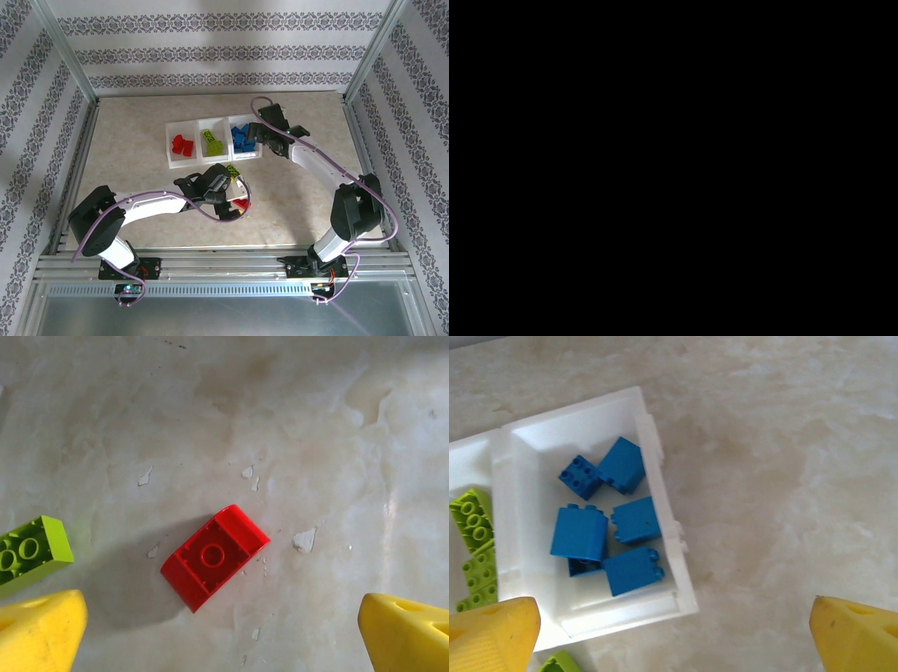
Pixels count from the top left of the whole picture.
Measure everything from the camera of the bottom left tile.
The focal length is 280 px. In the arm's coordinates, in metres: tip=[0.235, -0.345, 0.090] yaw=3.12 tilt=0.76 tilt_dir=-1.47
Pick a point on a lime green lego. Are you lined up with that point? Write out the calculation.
Lime green lego: at (31, 553)
Spot straight below the gripper: (236, 600)
Gap right in the picture ~ -0.127 m
Gap up in the picture ~ 0.026 m
Picture right, in the arm's axes = (cos(yaw), sin(yaw)) = (cos(3.12), sin(3.12)) = (-1.000, 0.022)
Picture up, in the arm's axes = (-sin(yaw), cos(yaw)) = (-0.022, -1.000)
Move = gap right * picture right + gap up * picture up = -0.127 * (-1.000, 0.022) + 0.026 * (-0.022, -1.000) = (0.126, -0.029) m
Target = tip + move = (0.235, -0.345) + (0.126, -0.029) = (0.361, -0.374) m
Length of the move = sqrt(0.126**2 + (-0.029)**2) = 0.129 m
Lined up (within 0.02 m)? 0.129 >= 0.02, so no
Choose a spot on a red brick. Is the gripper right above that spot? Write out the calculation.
Red brick: at (214, 557)
Spot straight below the gripper: (236, 600)
Gap right in the picture ~ -0.011 m
Gap up in the picture ~ 0.024 m
Picture right, in the arm's axes = (cos(yaw), sin(yaw)) = (cos(3.12), sin(3.12)) = (-1.000, 0.022)
Picture up, in the arm's axes = (-sin(yaw), cos(yaw)) = (-0.022, -1.000)
Move = gap right * picture right + gap up * picture up = -0.011 * (-1.000, 0.022) + 0.024 * (-0.022, -1.000) = (0.010, -0.024) m
Target = tip + move = (0.235, -0.345) + (0.010, -0.024) = (0.245, -0.369) m
Length of the move = sqrt(0.010**2 + (-0.024)**2) = 0.026 m
Lined up (within 0.02 m)? 0.026 >= 0.02, so no
